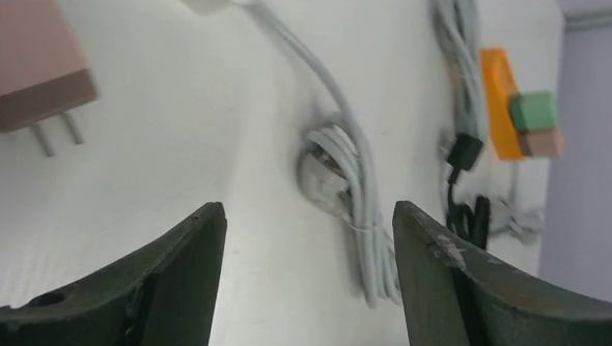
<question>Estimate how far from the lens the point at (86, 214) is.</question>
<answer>Looks like 213 millimeters.</answer>
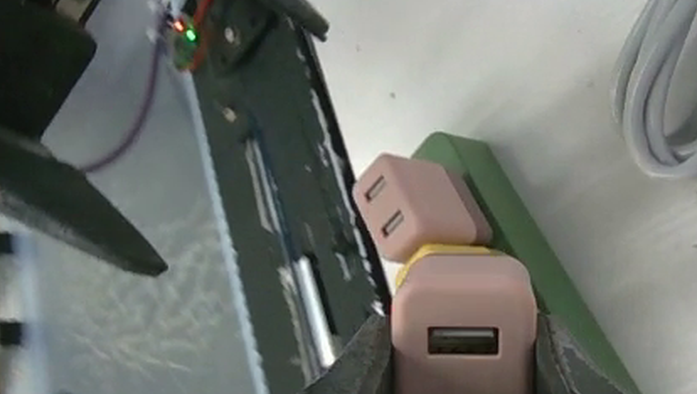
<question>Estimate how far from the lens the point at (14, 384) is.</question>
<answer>Looks like 813 millimeters.</answer>
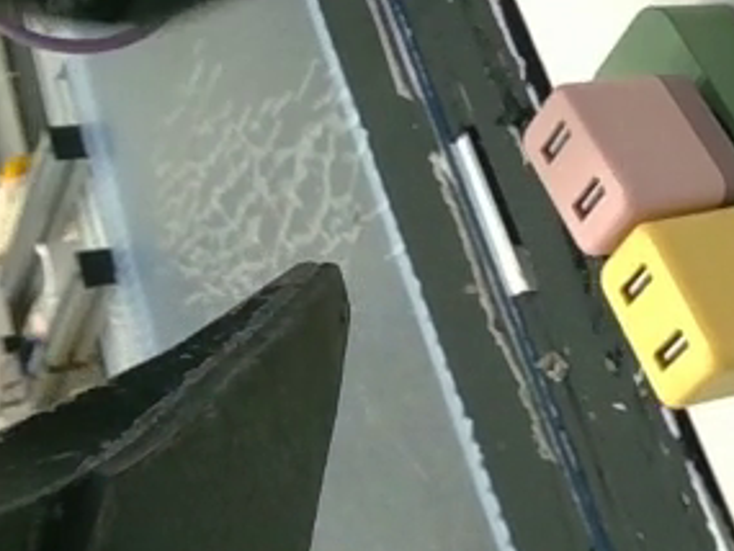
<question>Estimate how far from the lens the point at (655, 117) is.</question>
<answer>Looks like 270 millimeters.</answer>
